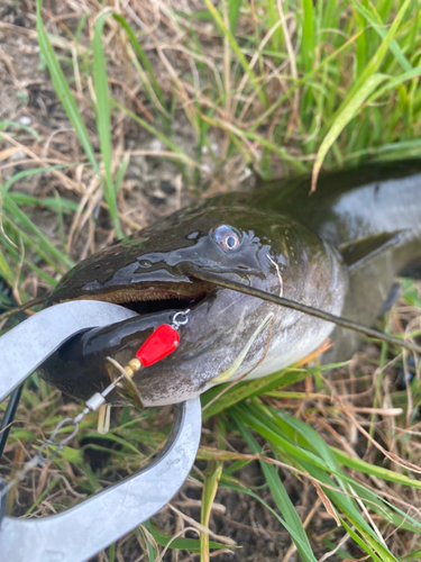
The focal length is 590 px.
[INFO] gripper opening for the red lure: 1 cm
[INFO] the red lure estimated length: 2 cm
